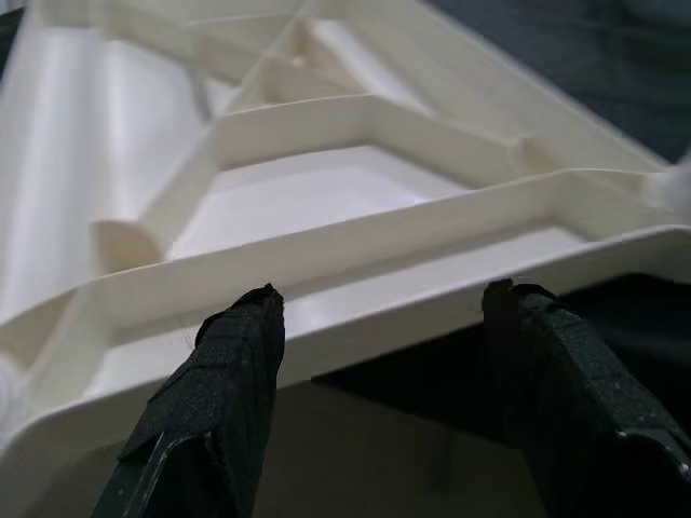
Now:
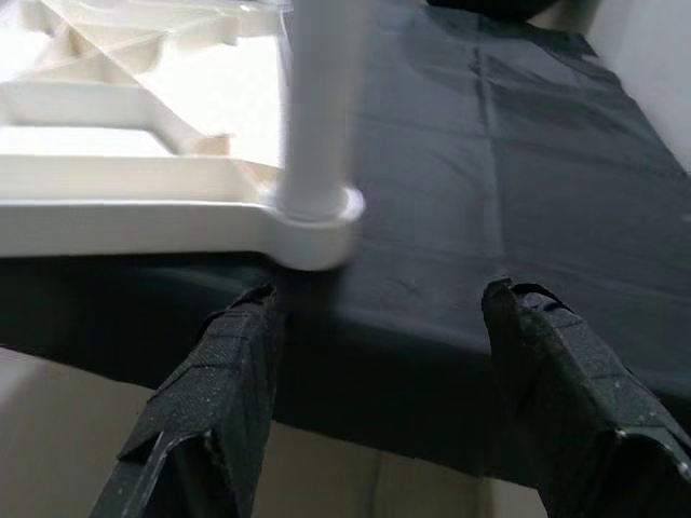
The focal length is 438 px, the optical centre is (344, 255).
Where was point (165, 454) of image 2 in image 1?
on the gripper
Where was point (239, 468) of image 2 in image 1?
on the gripper
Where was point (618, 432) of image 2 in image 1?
on the gripper
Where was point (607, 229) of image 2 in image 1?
out of view
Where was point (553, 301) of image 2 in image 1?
on the gripper
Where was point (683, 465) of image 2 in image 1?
on the gripper
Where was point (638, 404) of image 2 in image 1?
on the gripper
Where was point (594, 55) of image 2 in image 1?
out of view
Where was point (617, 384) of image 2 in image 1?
on the gripper
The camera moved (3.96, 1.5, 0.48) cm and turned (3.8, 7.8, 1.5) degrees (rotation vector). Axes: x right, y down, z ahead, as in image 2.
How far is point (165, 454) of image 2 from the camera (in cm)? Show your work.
Same point in image 1: it moves with the camera, so can't triangulate
Depth by eye ≈ 5.7 cm
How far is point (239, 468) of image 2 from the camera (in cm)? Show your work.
Same point in image 1: it moves with the camera, so can't triangulate
Depth by eye ≈ 6.8 cm
